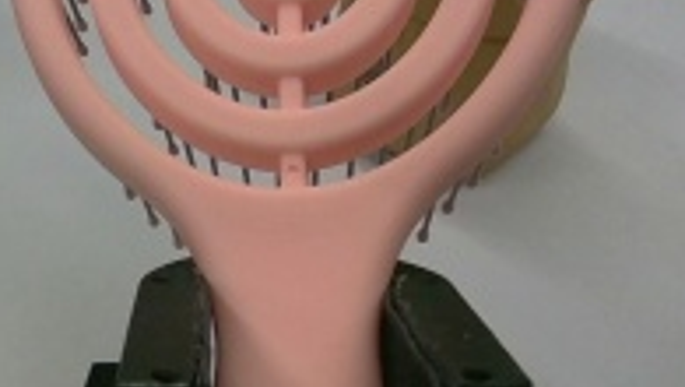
Q: The spot at (676, 216) and the spot at (676, 121): distance (cm)?
A: Approximately 5.3 cm
Q: The spot at (300, 255) and the spot at (472, 265): distance (cm)?
A: Approximately 18.1 cm
Q: The spot at (117, 328) and the spot at (570, 135): distance (cm)?
A: Approximately 18.0 cm
